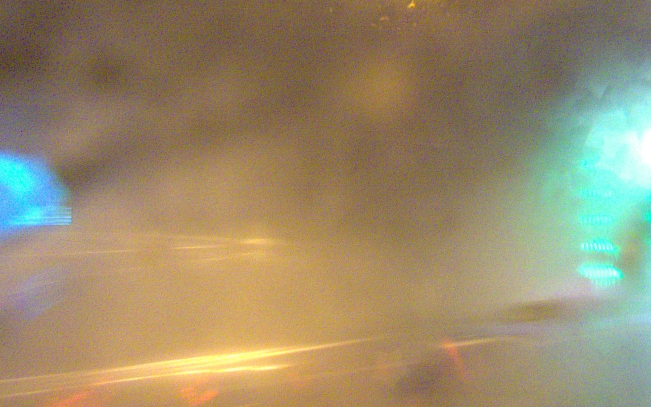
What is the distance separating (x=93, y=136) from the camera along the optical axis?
5.75 m

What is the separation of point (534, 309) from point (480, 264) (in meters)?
1.13

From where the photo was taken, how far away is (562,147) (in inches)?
346

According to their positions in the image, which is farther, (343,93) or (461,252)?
(461,252)

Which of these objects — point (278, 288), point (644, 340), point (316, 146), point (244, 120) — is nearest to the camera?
point (278, 288)

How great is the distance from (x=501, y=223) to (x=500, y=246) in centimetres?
38

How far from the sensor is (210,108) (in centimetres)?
625

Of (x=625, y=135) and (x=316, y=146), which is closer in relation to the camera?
(x=316, y=146)

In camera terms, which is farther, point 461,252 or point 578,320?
point 461,252

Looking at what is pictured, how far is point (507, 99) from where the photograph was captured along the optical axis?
8104 mm

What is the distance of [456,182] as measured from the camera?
7.77m

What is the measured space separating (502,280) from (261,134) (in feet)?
14.9

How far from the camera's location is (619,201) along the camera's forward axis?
9.81 m

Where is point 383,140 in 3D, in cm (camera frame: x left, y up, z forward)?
(-86, 88, 724)

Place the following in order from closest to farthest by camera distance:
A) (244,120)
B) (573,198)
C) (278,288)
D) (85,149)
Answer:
(278,288), (85,149), (244,120), (573,198)

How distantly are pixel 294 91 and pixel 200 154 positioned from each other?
144 centimetres

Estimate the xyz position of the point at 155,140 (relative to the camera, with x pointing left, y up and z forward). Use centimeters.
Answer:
(193, 69, 601)

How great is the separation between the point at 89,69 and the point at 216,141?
1.49 meters

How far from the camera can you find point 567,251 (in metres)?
8.88

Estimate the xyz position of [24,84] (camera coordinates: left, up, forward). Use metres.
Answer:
(3.05, 1.16, 5.51)

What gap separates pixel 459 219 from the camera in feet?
25.6

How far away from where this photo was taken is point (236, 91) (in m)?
6.32

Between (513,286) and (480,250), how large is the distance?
864 mm
